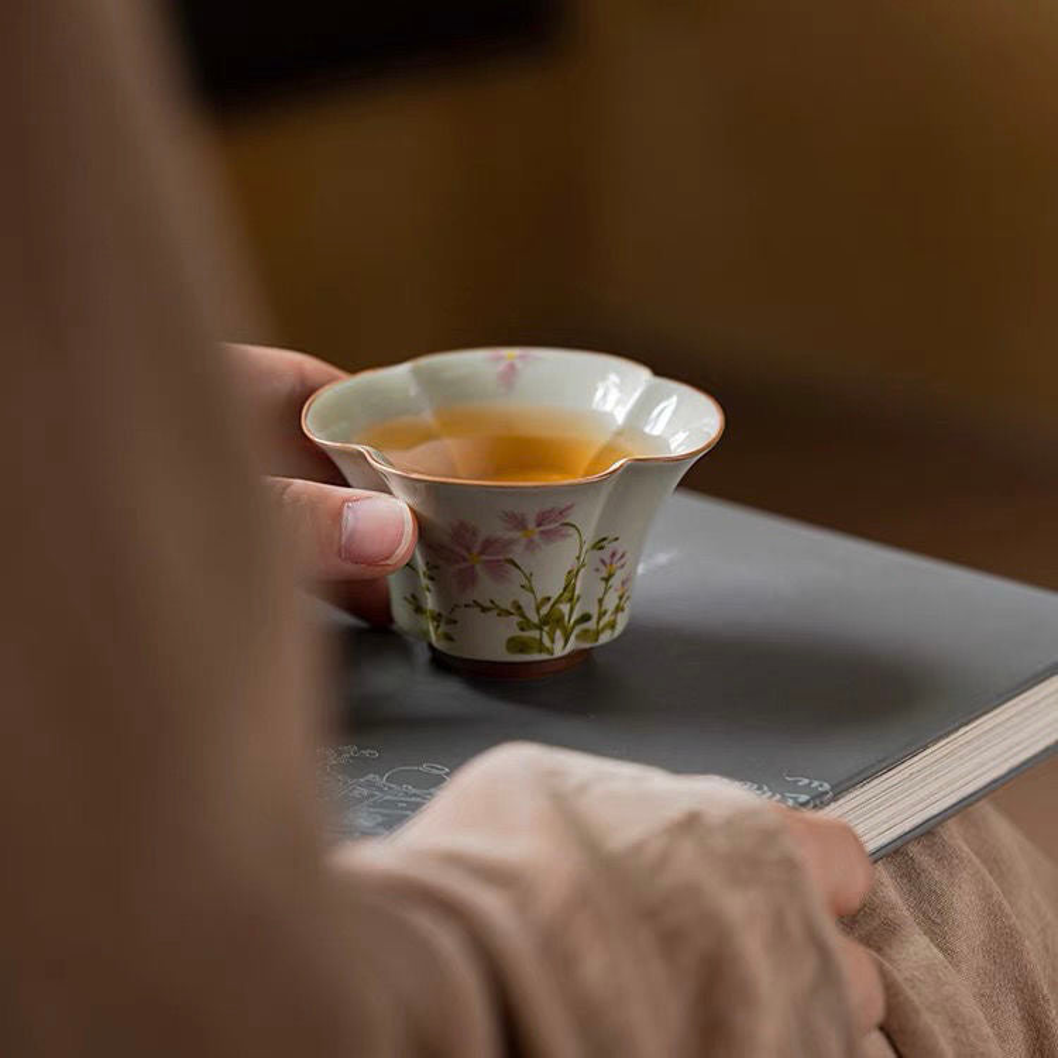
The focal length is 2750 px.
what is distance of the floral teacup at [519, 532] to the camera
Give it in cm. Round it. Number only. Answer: 49
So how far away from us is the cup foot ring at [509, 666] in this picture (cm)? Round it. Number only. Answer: 50
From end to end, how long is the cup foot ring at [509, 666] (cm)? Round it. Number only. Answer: 3
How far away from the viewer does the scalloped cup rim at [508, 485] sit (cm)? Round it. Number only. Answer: 48
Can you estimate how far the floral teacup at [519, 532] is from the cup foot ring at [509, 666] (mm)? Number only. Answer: 29
